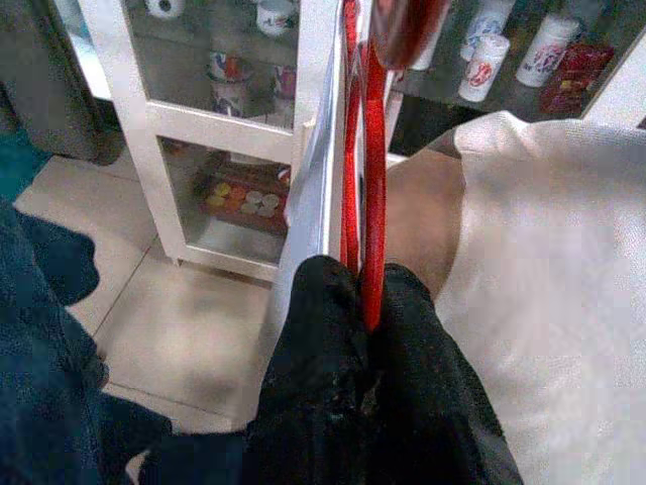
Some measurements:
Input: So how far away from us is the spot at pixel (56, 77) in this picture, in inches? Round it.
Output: ~37 inches
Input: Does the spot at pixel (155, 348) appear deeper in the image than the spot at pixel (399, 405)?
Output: yes
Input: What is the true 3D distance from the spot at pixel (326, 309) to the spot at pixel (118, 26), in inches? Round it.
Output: ~25 inches
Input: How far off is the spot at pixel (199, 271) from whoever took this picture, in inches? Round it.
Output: ~38 inches
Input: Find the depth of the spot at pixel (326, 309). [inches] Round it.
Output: ~3 inches
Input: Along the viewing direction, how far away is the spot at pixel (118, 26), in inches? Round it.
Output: ~22 inches
